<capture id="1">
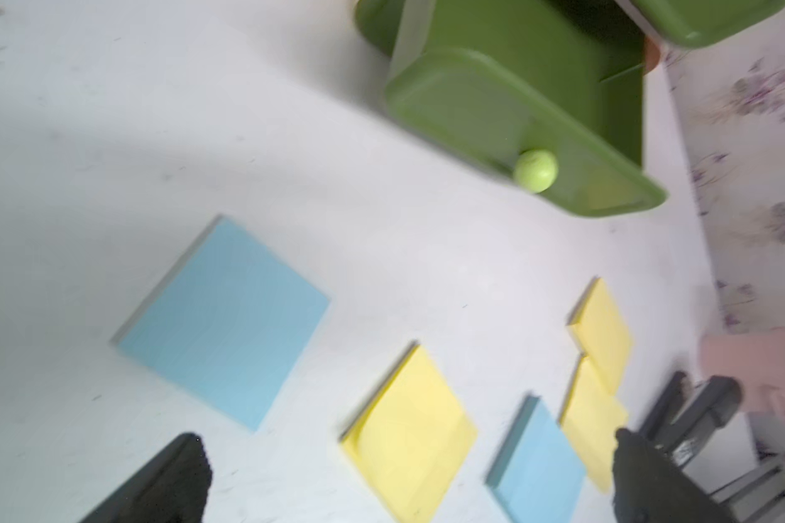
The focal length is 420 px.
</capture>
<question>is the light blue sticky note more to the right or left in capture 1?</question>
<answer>left</answer>
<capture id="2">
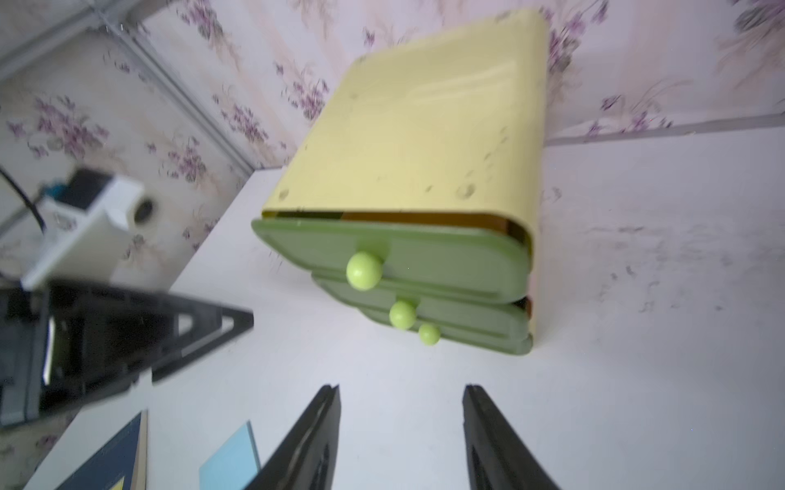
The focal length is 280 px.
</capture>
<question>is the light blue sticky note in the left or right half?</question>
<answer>left</answer>
